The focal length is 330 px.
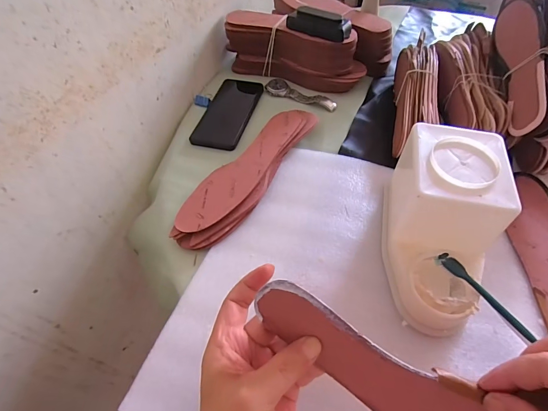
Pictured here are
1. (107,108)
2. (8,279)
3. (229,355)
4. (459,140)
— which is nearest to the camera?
(229,355)

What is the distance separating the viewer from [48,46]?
36.1cm

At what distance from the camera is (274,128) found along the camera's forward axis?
0.509m

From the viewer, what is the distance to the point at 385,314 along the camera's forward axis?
33.9cm

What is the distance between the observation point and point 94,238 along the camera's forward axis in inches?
19.90

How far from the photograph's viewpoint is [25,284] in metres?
0.425

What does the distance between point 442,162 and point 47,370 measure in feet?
1.944

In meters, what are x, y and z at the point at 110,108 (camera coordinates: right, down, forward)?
(-0.214, -0.128, 0.458)

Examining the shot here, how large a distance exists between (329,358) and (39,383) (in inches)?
18.28

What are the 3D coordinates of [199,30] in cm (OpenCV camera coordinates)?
(-12.3, -29.5, 57.0)

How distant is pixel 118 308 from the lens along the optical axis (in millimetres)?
597

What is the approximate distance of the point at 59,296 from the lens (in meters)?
0.474

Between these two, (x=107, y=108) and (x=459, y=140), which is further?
(x=107, y=108)

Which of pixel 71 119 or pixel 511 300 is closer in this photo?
pixel 511 300

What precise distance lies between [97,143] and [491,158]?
47.2 centimetres

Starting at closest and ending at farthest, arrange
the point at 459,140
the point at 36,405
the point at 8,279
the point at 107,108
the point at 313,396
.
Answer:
the point at 313,396 < the point at 459,140 < the point at 8,279 < the point at 107,108 < the point at 36,405

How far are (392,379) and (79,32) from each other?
0.465 metres

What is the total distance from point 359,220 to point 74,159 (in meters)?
0.361

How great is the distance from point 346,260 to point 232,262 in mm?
133

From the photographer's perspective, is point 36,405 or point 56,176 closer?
point 56,176

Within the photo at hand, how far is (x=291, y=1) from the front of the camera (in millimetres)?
631

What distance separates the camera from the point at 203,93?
1.999ft

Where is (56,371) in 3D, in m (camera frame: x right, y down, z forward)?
(-0.319, 0.246, 0.520)
